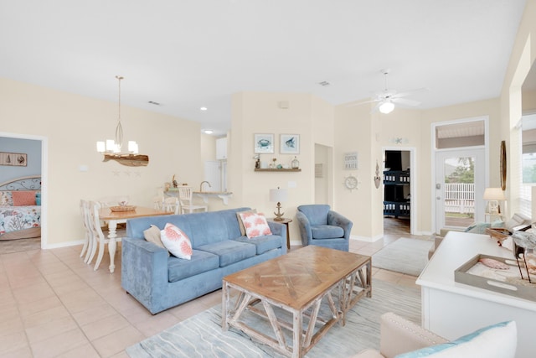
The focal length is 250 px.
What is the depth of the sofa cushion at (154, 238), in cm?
272.9
